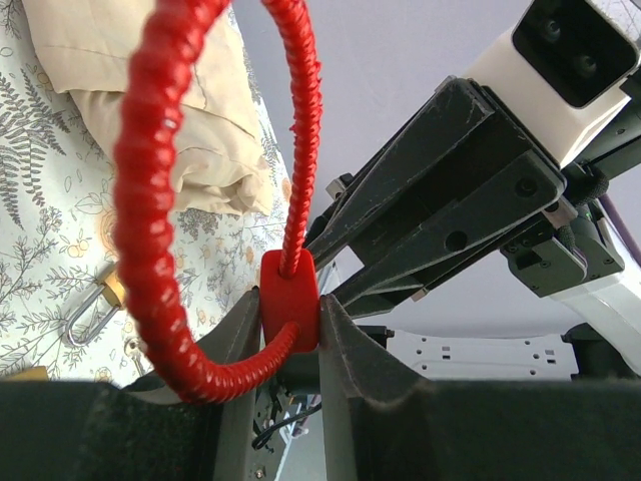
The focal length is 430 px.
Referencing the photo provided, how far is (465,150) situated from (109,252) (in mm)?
276

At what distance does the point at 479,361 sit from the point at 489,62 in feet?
1.196

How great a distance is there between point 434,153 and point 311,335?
3.58 inches

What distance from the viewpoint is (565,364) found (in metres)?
0.451

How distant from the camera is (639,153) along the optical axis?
244 millimetres

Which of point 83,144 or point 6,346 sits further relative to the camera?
point 83,144

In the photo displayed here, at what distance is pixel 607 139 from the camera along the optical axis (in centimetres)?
22.8

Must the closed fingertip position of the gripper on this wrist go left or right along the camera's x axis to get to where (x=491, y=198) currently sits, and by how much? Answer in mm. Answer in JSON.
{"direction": "right", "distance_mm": 78}

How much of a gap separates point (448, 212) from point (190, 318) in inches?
12.28

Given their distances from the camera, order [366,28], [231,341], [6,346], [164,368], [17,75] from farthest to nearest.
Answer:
[366,28]
[17,75]
[6,346]
[231,341]
[164,368]

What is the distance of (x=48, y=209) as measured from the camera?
0.287m

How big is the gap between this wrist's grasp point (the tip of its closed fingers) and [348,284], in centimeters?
3.5

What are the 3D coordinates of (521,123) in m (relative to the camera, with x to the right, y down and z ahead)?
(0.084, -0.049, 0.184)

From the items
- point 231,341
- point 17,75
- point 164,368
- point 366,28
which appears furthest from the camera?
point 366,28

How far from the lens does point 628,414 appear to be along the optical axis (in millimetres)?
34

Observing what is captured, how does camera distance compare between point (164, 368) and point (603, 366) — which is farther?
point (603, 366)

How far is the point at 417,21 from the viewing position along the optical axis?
610 mm

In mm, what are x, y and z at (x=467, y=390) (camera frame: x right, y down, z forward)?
(12, 12, 35)

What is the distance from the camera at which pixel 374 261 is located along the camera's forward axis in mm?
179

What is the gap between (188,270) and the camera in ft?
1.394

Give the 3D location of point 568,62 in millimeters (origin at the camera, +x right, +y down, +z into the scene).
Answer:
(94, -67, 168)

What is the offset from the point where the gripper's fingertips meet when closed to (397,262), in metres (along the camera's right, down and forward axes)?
(0.042, -0.012, 0.029)

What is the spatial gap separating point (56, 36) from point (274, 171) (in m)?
0.389

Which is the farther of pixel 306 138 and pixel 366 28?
pixel 366 28

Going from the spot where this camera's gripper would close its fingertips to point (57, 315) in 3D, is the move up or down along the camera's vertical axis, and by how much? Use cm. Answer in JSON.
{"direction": "down", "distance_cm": 3.1}

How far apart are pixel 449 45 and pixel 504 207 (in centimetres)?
52.7

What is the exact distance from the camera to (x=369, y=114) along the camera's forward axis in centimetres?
69.0
